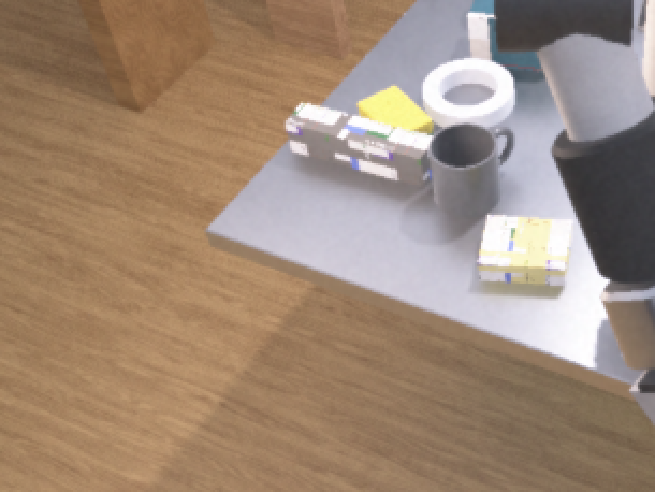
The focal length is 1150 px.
[request] which is nearer, the mug at (473,183) or the spot at pixel (651,29)
[reply] The spot at pixel (651,29) is nearer the lens.
[request] Distance, the mug at (473,183) to the box at (359,145)? Give it in m.
[reply] Estimated: 0.16 m.
[request] What distance is the box at (359,145) from the camera at? Give it in m.
[reply] Estimated at 1.36 m.
